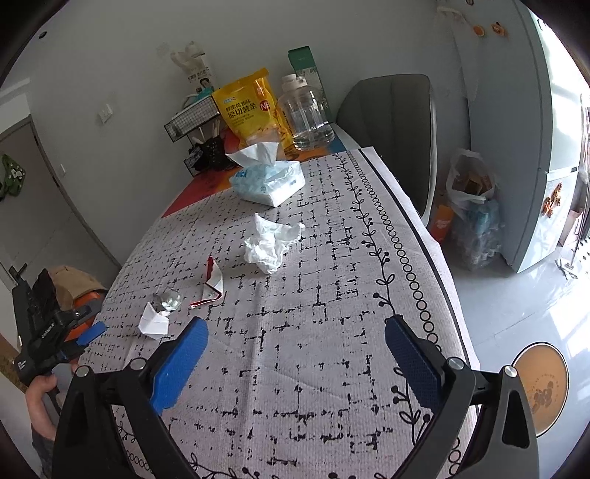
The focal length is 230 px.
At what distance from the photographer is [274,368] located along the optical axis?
18.7cm

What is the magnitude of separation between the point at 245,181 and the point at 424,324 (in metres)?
0.39

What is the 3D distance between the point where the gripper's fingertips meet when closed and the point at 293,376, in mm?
85

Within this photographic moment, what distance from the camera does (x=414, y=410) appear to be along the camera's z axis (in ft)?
0.39

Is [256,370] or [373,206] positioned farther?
[373,206]

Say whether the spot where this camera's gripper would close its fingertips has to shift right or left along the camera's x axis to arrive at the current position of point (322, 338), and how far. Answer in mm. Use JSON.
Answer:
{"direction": "right", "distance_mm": 24}

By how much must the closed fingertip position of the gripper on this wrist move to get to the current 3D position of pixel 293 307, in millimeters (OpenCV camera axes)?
(-3, 20, 103)

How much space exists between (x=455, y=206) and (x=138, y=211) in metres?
1.75

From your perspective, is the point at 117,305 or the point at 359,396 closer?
the point at 359,396

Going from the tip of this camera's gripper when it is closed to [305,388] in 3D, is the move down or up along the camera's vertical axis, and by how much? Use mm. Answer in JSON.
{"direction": "down", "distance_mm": 77}

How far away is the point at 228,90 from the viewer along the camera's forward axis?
0.56 m

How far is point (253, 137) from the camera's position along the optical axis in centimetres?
53.1

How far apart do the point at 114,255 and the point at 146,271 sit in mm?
1496

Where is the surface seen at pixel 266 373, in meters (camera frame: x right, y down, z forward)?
(-0.026, 0.111, 0.185)

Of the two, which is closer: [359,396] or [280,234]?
[359,396]

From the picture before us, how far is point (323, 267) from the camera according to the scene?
260 millimetres

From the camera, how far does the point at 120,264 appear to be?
1.47 meters

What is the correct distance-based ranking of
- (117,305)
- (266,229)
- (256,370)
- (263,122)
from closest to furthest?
(256,370)
(266,229)
(117,305)
(263,122)

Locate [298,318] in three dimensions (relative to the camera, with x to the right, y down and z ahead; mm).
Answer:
(4, 66, 220)

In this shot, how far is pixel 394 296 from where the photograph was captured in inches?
7.86

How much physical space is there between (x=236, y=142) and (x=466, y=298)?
1143 mm

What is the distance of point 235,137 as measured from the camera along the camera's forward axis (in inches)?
26.47

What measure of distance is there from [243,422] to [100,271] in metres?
1.92

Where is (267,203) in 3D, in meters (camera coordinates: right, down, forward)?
(-0.051, -0.090, 0.407)

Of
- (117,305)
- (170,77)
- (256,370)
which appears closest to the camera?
(256,370)

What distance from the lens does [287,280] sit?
0.26 meters

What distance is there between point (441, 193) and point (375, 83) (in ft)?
2.09
